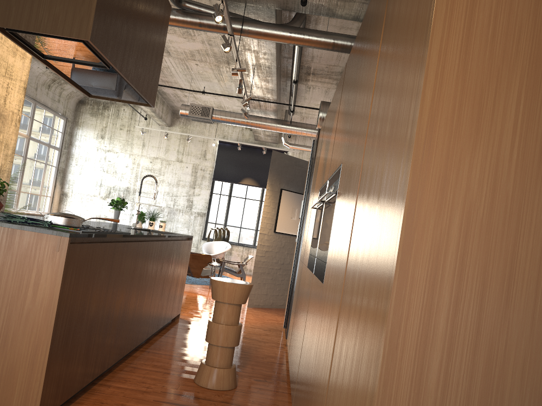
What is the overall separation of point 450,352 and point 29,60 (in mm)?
7699

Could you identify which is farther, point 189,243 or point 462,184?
point 189,243

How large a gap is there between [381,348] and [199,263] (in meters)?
10.2

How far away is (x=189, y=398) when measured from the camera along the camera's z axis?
398 cm

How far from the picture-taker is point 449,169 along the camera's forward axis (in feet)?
4.41

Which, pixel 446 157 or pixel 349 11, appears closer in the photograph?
pixel 446 157

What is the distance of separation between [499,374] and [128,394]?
129 inches

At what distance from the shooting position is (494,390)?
1.30 metres

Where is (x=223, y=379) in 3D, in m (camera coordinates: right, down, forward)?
(-0.43, 1.59, 4.31)

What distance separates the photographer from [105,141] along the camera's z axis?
1709 cm

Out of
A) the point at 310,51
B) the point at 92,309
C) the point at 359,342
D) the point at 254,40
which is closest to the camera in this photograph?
the point at 359,342

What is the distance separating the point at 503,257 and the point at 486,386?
36 cm

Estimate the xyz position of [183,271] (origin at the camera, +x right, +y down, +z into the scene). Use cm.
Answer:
(-128, 100, 700)

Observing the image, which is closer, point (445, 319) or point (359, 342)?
point (445, 319)

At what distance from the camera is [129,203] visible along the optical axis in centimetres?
1692

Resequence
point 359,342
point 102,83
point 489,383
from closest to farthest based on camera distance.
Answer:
point 489,383
point 359,342
point 102,83

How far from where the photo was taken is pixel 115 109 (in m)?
17.2

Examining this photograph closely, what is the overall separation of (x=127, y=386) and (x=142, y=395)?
22 centimetres

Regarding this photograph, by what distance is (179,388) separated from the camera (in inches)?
165

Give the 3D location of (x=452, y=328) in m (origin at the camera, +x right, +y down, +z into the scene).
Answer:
(0.50, 0.35, 1.31)

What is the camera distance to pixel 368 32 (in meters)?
2.87

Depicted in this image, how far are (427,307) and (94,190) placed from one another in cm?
1702

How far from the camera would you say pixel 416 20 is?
1583 mm
